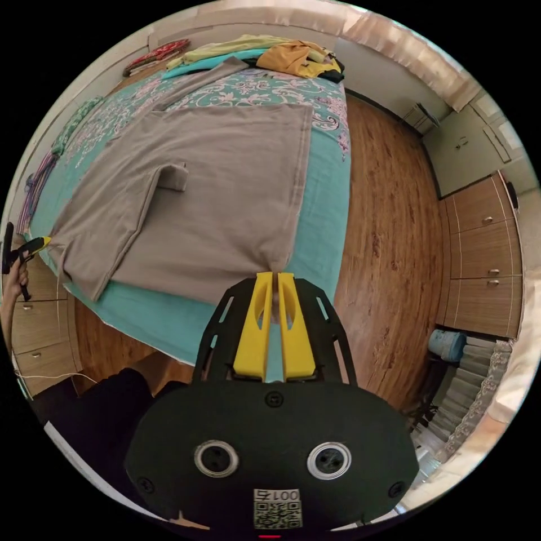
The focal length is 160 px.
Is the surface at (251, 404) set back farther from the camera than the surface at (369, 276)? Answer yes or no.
No

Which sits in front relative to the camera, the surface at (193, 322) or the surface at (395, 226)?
surface at (193, 322)

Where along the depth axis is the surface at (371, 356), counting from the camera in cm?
84.2

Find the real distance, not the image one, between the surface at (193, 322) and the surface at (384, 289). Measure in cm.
105.1

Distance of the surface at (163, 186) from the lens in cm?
20.3

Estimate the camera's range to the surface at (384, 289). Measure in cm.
85.8

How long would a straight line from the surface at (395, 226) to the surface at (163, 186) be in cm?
126.8

